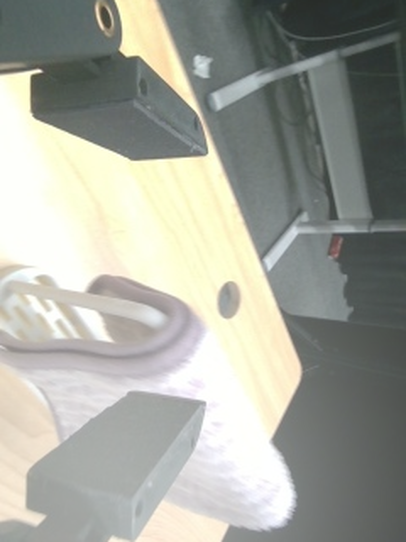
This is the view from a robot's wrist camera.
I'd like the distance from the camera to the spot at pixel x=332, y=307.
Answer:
2.38 m
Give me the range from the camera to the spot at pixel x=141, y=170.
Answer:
0.36 m
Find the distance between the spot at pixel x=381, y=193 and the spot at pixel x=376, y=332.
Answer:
0.81 m
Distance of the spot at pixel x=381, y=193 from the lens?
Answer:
1.90 m
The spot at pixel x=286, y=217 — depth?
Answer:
1.84 m
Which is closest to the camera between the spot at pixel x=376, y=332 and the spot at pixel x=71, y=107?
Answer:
the spot at pixel x=71, y=107
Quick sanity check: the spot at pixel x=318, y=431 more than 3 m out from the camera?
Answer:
no
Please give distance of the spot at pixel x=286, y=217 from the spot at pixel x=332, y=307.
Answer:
0.84 m
